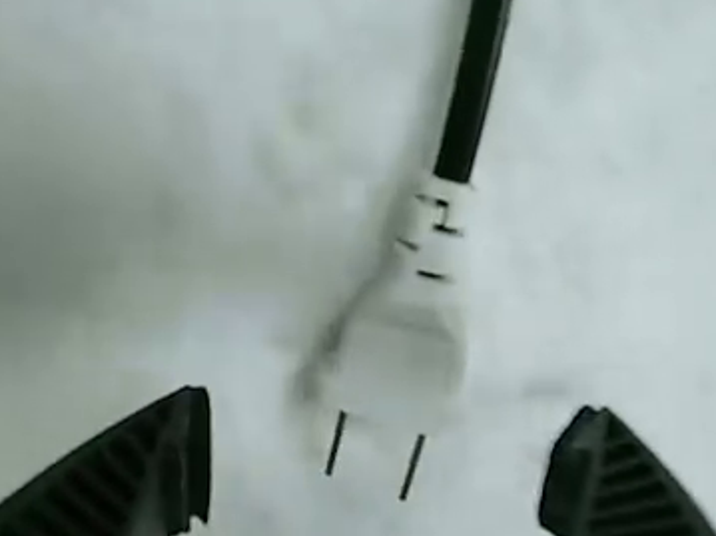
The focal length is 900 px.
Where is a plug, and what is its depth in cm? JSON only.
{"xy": [395, 373], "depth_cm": 14.1}
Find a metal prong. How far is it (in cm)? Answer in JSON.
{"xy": [417, 449], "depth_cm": 14.9}
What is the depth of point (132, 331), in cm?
13.8
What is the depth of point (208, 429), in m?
0.130
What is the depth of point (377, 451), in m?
0.149
